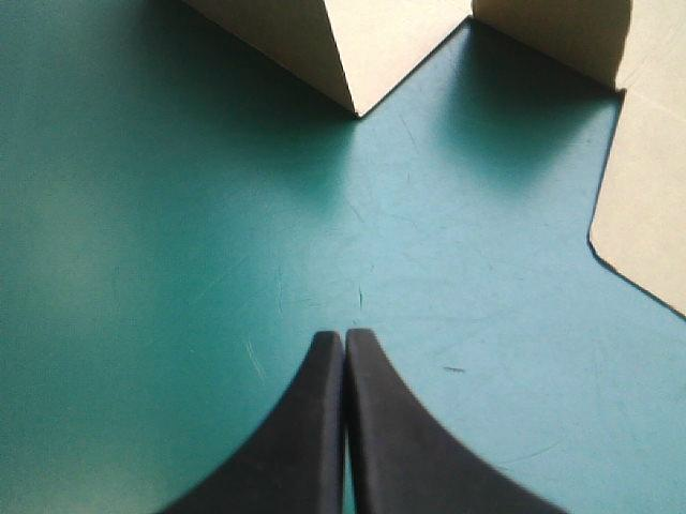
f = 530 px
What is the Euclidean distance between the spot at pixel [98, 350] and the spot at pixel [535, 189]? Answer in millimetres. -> 215 mm
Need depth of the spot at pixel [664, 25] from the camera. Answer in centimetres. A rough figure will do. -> 32 cm
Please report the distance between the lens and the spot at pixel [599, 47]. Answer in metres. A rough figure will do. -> 0.28 m
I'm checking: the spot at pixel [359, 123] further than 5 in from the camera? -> Yes
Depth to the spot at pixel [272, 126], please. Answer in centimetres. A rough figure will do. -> 28 cm
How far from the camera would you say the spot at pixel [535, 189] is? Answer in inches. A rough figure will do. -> 10 in
